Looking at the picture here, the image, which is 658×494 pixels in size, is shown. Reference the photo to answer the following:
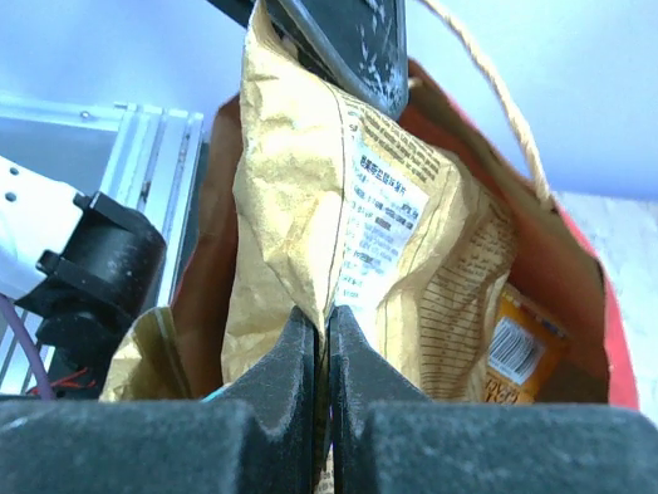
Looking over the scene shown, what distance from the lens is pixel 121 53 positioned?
0.518 metres

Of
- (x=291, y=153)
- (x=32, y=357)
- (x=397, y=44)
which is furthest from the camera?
(x=32, y=357)

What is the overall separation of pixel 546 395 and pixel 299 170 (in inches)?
6.42

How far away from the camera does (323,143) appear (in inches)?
4.88

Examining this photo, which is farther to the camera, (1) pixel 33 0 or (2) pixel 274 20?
(1) pixel 33 0

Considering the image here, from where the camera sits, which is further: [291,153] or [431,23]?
[431,23]

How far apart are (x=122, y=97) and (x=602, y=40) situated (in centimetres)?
52.5

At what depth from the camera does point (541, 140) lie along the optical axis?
623mm

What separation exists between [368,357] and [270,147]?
2.26 inches

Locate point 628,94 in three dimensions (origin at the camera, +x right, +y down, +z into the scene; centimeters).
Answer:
(34.8, -17.7, 57.4)

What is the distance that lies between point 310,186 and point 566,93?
1.799 ft

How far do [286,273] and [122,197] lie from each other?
0.431m

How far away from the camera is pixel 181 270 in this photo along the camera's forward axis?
1.534ft

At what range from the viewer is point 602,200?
646 millimetres

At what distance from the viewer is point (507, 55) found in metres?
0.529

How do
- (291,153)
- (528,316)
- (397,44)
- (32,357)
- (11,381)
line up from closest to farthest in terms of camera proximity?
(291,153), (397,44), (528,316), (32,357), (11,381)

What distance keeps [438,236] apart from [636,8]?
480 mm

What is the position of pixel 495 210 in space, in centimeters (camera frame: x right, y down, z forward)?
(6.7, -1.5, 19.8)

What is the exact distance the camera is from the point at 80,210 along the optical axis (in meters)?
0.300

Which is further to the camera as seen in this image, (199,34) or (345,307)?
(199,34)

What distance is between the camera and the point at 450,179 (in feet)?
0.547

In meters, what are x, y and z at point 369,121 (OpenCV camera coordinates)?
(0.011, -0.035, 0.137)

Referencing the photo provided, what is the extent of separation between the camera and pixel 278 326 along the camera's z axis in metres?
0.137
